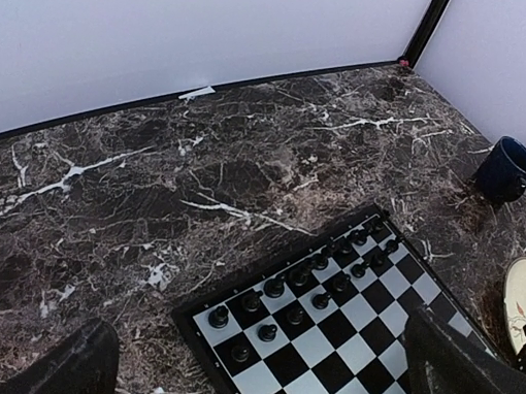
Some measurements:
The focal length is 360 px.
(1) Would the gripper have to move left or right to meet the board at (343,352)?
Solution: right
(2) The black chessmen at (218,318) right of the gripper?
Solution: no
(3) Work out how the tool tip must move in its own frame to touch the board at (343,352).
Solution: right: 3.2 inches, then down: 7.9 inches, then forward: 5.0 inches
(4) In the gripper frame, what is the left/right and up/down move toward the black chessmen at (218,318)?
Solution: left: 1.3 inches, then down: 5.9 inches
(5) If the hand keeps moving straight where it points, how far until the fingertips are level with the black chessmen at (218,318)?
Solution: 5.1 inches
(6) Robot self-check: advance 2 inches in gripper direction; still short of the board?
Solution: yes
